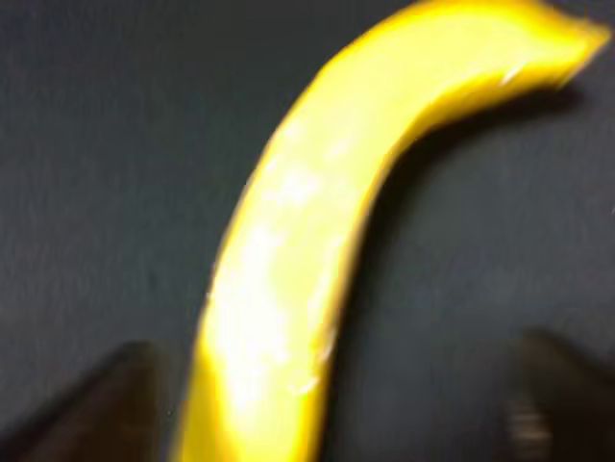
Query: To grab the banana at (x=445, y=60), do I steer left or right?
A: left
B: right
Result: B: right
Query: From the tips of the fingers, how far forward along the approach axis is the banana at (x=445, y=60)?
A: 4 centimeters
B: 6 centimeters
C: 10 centimeters
D: 16 centimeters
Result: B: 6 centimeters
Query: Using the camera on my hand, how far up or down is the banana at (x=445, y=60) from where I point?
A: up: 6 centimeters
B: down: 6 centimeters
Result: A: up: 6 centimeters
